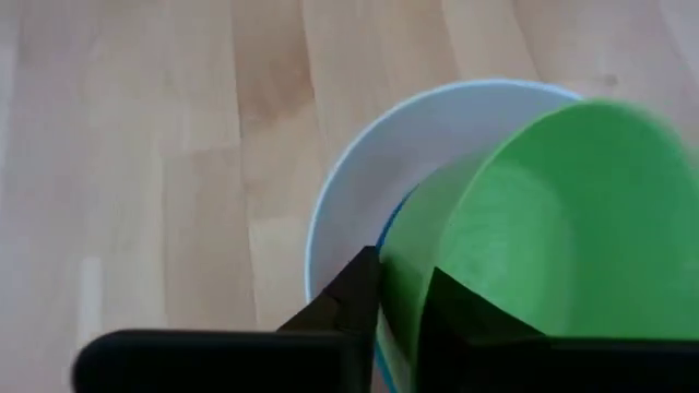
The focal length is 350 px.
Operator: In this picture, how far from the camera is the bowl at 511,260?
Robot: That's 12.3 centimeters.
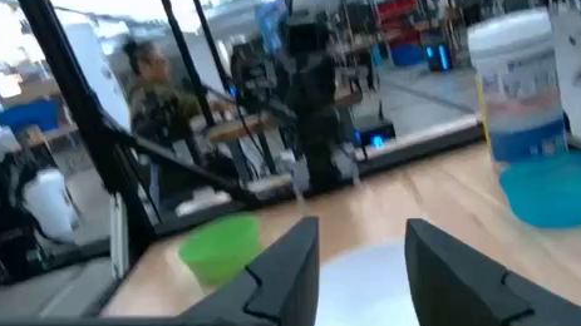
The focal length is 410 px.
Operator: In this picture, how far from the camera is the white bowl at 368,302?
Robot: That's 38.6 centimeters.
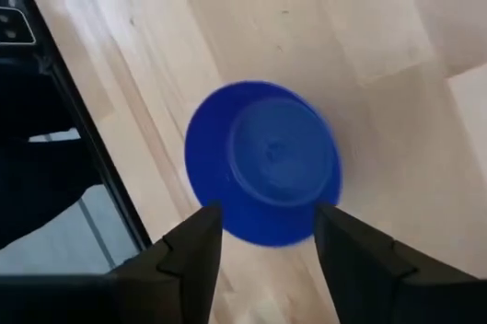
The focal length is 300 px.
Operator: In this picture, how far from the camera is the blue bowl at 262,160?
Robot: That's 24.4 centimeters.
